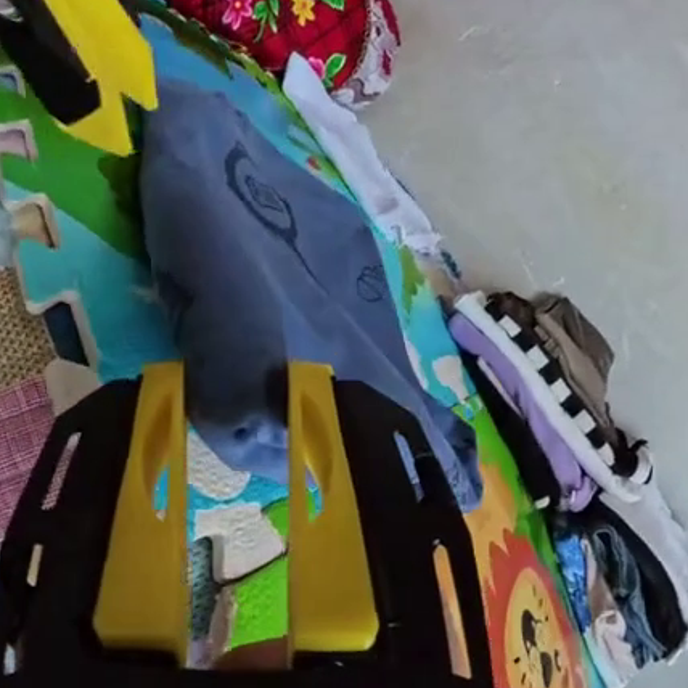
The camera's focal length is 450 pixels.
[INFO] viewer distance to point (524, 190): 37 in
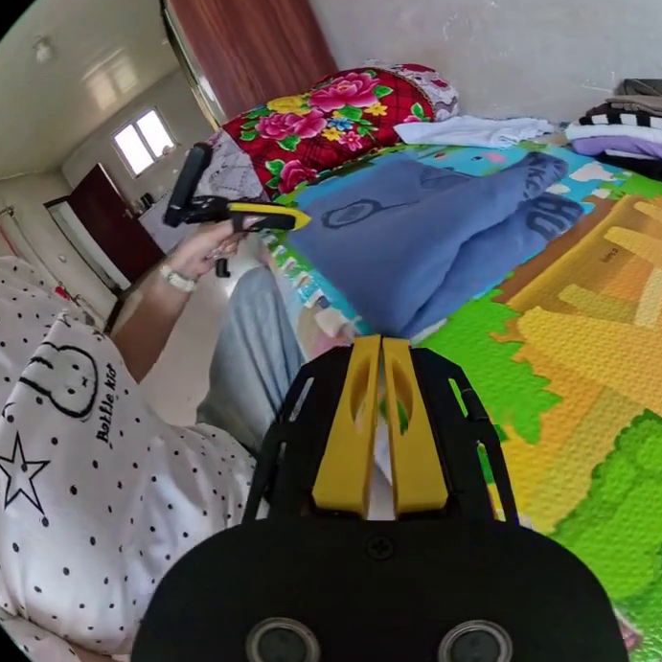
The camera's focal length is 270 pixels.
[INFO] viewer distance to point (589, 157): 12 in
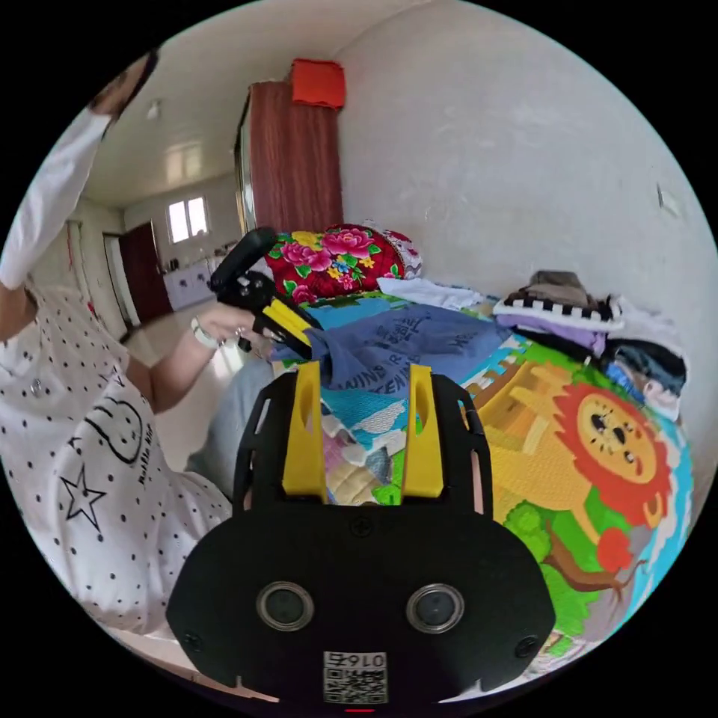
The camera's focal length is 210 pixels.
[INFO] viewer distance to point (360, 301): 31 in
